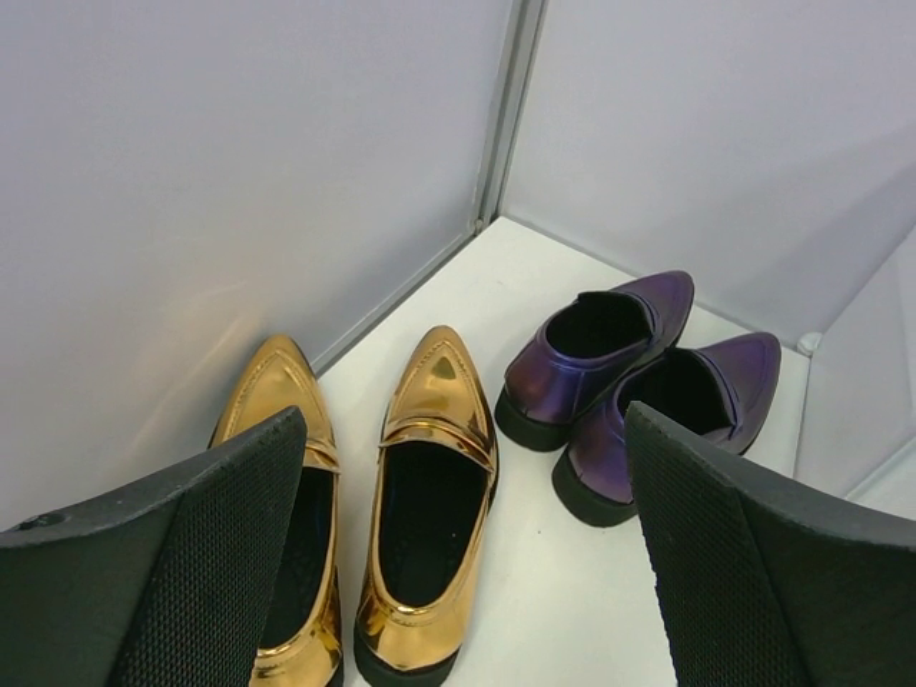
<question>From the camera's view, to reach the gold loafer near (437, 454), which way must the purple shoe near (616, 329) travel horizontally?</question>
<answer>left</answer>
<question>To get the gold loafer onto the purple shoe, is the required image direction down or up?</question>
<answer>up</answer>
